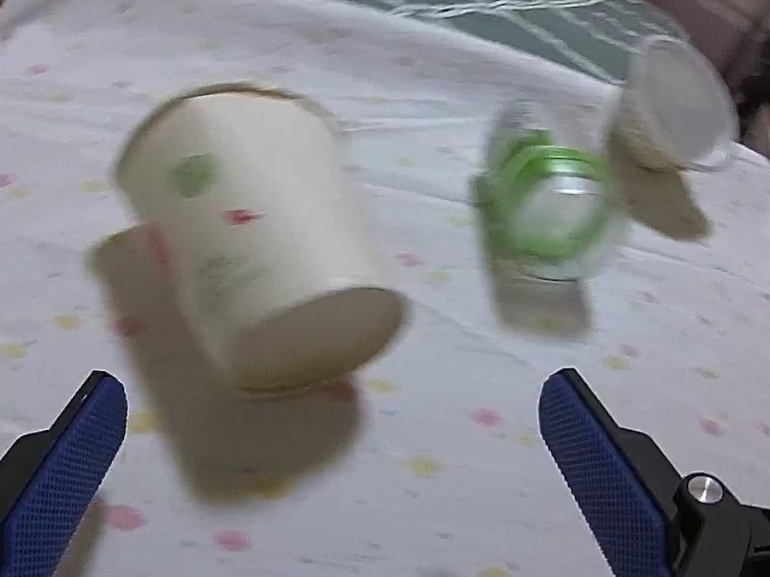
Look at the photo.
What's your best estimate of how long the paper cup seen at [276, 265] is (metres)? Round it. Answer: 0.10 metres.
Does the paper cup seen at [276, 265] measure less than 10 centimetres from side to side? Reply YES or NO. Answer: YES.
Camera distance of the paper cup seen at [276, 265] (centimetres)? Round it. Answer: 12 centimetres.
